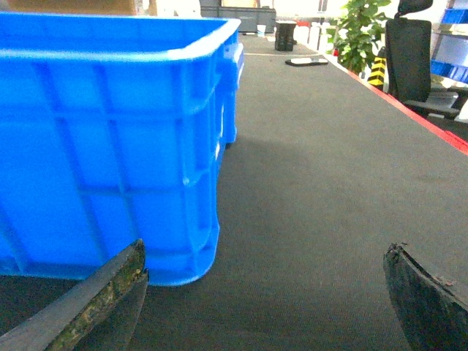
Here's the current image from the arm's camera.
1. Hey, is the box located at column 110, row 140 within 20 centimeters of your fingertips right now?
yes
